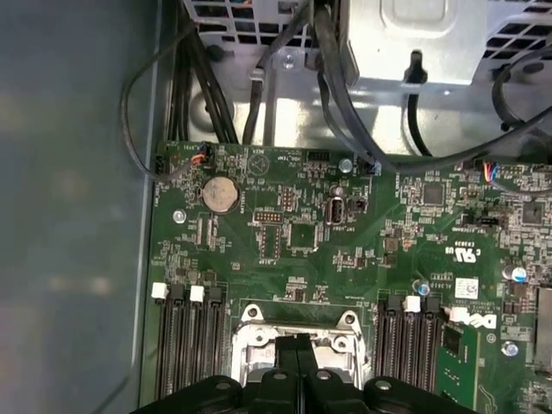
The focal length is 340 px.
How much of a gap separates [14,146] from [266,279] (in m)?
0.136

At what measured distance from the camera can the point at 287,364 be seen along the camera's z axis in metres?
0.123

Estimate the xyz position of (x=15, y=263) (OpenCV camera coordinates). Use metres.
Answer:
(-0.078, 0.016, 0.102)

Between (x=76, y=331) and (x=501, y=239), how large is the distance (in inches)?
8.72

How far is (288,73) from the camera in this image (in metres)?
0.215

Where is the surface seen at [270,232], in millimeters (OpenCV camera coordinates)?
(-2, 13, 199)

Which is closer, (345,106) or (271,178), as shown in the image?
(345,106)

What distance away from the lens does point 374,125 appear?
21.4cm

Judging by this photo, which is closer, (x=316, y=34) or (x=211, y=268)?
(x=316, y=34)

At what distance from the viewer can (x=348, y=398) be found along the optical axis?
3.64 inches

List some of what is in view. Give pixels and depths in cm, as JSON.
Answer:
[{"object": "cover", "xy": [259, 316], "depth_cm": 19.6}]

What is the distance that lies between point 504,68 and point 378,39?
14.7 cm

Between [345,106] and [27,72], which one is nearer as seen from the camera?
[27,72]

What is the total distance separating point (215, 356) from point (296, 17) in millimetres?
188

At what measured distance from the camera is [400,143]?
0.212m

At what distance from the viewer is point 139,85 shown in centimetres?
17.5

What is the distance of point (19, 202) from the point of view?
0.333ft

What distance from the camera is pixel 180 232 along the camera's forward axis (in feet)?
0.654
